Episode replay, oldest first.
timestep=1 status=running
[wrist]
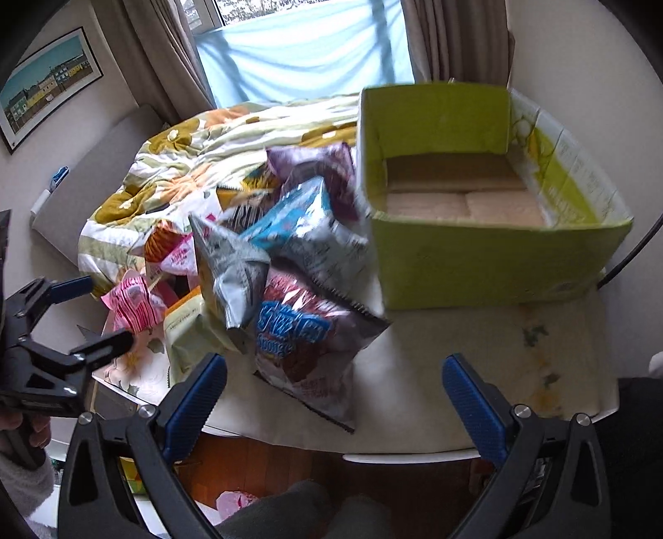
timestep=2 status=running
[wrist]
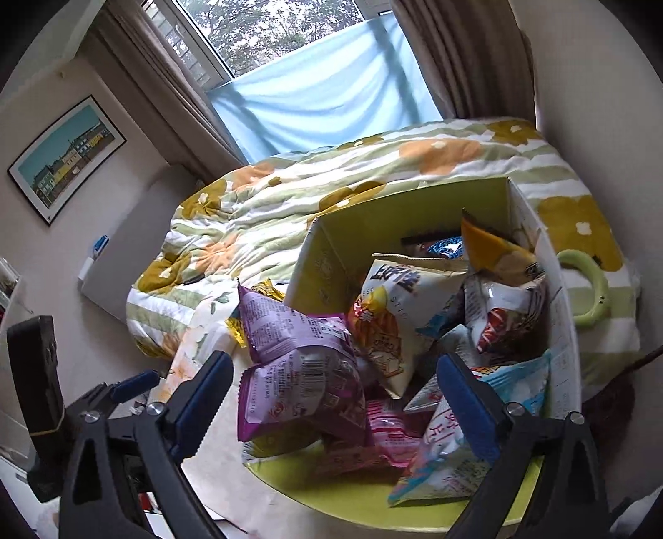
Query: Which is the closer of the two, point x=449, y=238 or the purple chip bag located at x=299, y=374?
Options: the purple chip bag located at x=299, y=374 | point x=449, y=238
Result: the purple chip bag located at x=299, y=374
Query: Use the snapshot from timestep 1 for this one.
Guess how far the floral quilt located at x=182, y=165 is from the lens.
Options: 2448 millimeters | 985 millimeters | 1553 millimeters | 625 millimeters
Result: 985 millimeters
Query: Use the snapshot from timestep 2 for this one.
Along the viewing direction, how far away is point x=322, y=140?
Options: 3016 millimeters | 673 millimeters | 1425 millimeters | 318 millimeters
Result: 1425 millimeters
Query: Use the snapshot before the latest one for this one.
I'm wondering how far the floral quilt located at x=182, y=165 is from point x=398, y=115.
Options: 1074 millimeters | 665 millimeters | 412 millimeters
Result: 1074 millimeters
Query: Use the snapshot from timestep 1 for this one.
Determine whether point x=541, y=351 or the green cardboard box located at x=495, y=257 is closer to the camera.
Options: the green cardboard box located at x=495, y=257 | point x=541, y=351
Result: the green cardboard box located at x=495, y=257
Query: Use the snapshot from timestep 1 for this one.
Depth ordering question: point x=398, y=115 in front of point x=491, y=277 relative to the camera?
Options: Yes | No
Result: No
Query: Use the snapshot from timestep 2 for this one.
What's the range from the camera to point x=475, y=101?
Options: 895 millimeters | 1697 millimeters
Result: 895 millimeters
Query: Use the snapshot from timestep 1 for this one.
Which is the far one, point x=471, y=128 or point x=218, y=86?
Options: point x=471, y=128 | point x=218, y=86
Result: point x=218, y=86
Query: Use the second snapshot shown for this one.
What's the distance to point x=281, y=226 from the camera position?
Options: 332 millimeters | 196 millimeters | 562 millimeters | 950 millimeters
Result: 950 millimeters
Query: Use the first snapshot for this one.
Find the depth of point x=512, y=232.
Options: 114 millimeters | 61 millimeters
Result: 114 millimeters
